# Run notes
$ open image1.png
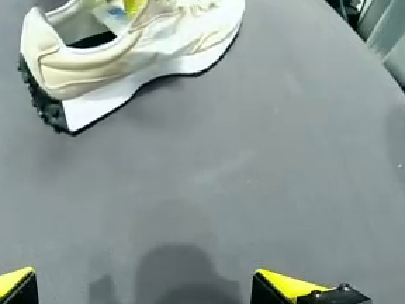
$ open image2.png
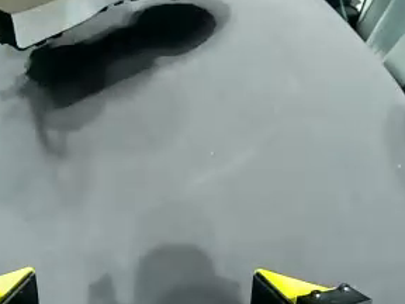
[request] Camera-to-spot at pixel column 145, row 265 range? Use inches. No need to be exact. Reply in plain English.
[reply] From where the picture was taken, the spot at pixel column 145, row 265 is about 9 inches away.
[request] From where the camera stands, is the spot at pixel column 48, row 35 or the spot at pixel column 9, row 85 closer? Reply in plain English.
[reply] From the camera's viewpoint, the closer of the spot at pixel column 48, row 35 and the spot at pixel column 9, row 85 is the spot at pixel column 48, row 35.
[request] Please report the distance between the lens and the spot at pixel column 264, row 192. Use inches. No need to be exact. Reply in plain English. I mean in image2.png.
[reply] The estimated depth of the spot at pixel column 264, row 192 from the camera is 11 inches.
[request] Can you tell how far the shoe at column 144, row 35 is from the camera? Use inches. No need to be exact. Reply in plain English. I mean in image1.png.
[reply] The shoe at column 144, row 35 is at a depth of 10 inches.
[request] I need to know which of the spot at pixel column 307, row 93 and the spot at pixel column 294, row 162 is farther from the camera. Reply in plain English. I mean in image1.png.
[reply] Between the spot at pixel column 307, row 93 and the spot at pixel column 294, row 162, the more distant from the lens is the spot at pixel column 307, row 93.
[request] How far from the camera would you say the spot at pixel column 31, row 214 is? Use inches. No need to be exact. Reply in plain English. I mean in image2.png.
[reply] The z-distance from the camera to the spot at pixel column 31, row 214 is 9 inches.
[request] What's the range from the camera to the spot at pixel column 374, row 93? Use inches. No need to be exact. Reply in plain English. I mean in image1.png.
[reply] The spot at pixel column 374, row 93 has a depth from the camera of 15 inches.
